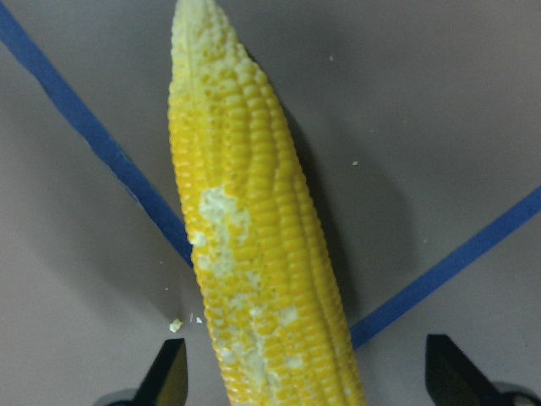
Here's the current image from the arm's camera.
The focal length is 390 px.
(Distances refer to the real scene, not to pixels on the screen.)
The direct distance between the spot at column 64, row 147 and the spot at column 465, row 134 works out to 17.2 cm.
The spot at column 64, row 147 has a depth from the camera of 16.4 cm.
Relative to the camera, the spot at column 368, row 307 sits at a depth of 18.0 cm.
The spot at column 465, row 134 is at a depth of 17.2 cm.
